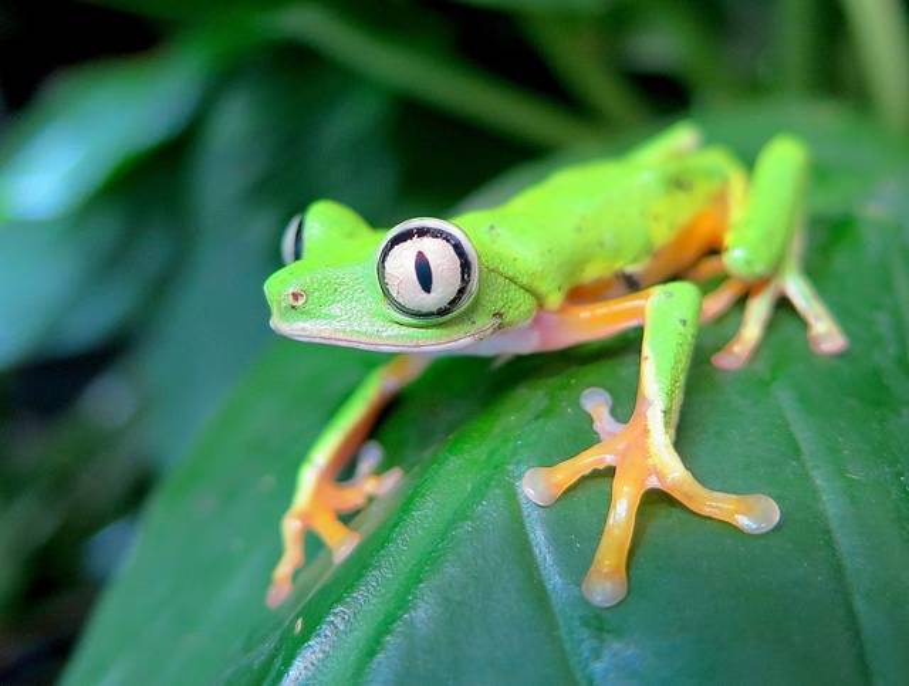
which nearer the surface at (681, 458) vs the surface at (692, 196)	surface at (681, 458)
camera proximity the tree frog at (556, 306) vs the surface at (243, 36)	tree frog at (556, 306)
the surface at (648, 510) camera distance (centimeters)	8.9
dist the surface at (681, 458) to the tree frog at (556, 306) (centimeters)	1.7
